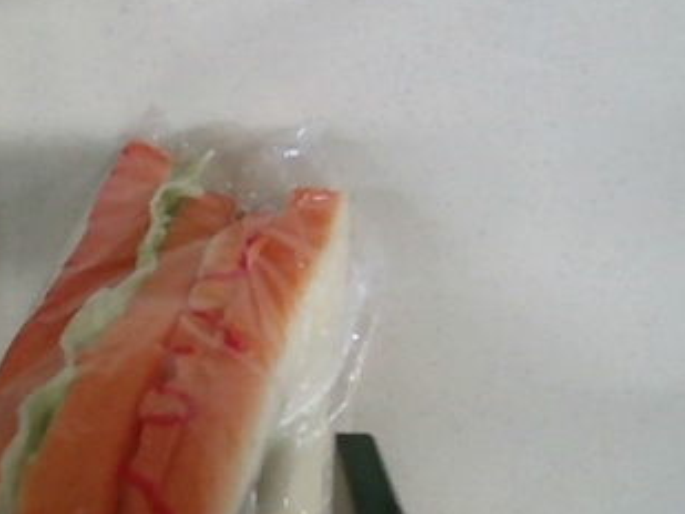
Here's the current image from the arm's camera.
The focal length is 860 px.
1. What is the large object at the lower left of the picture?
A wrapped filled bread roll or sandwich
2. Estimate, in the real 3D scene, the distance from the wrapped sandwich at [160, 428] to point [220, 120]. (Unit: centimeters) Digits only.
8.8
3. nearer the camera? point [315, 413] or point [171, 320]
point [171, 320]
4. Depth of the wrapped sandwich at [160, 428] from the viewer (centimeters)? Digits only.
12.3
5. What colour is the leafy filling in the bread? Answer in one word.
Green
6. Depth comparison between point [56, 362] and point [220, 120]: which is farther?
point [220, 120]
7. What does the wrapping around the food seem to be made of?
Clear thin plastic
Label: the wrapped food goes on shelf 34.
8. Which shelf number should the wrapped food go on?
The wrapped food should go on shelf 34.
